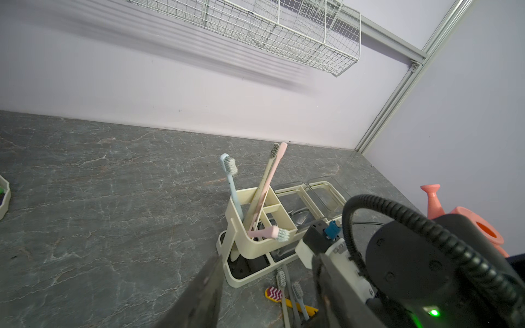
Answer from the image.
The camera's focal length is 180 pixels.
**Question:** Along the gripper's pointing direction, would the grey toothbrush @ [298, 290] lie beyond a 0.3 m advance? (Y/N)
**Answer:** N

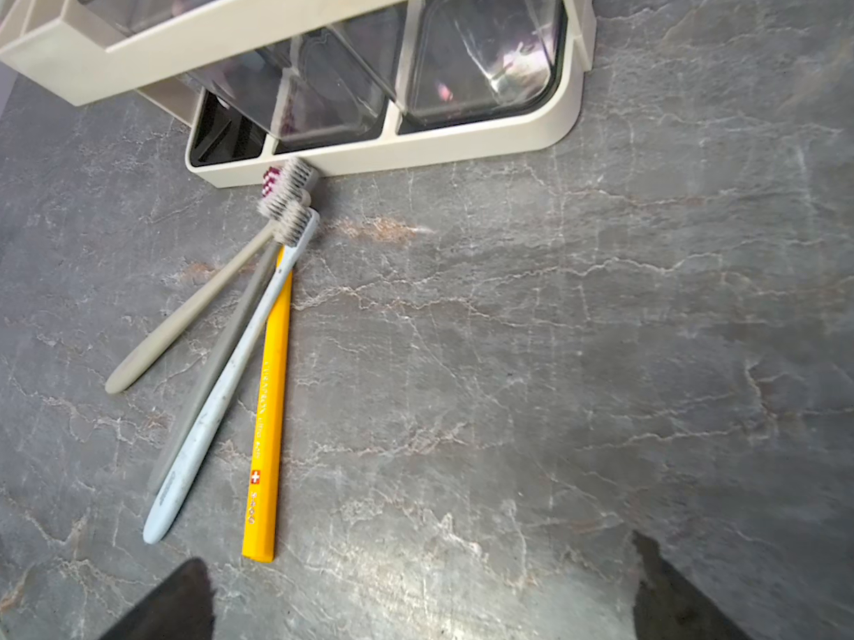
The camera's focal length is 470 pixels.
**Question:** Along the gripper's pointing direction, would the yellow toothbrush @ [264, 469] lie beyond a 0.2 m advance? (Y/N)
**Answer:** N

